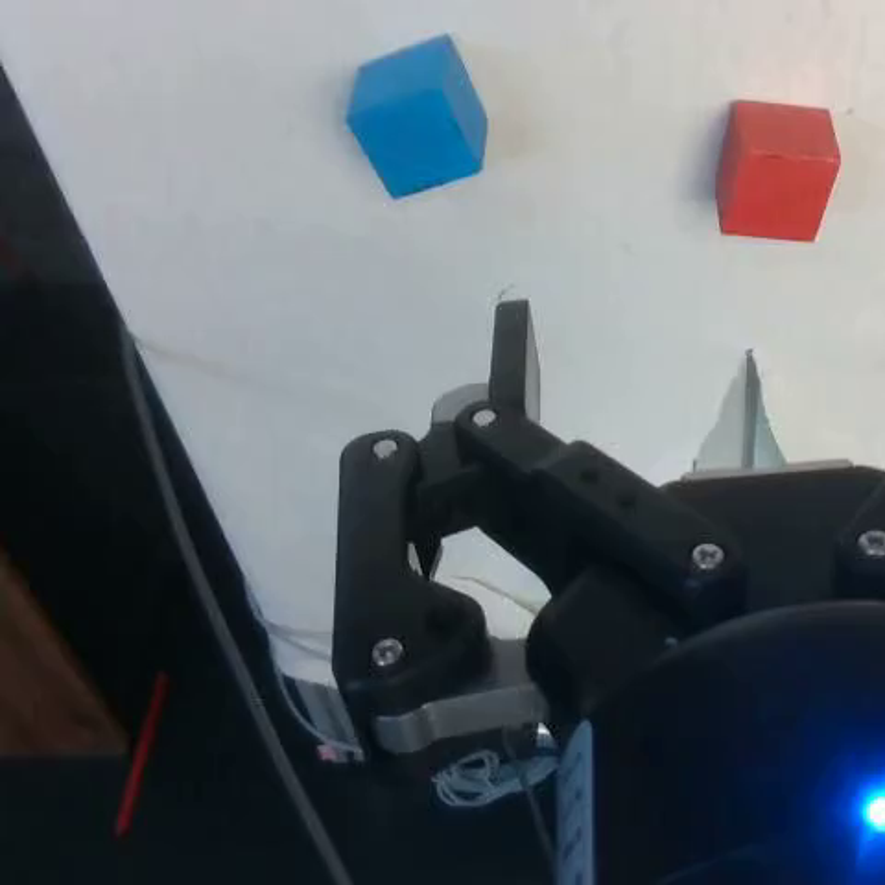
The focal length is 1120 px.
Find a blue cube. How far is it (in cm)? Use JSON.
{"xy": [415, 111], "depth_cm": 51.8}
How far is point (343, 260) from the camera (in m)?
0.65
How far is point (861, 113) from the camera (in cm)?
57.6
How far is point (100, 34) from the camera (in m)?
0.55
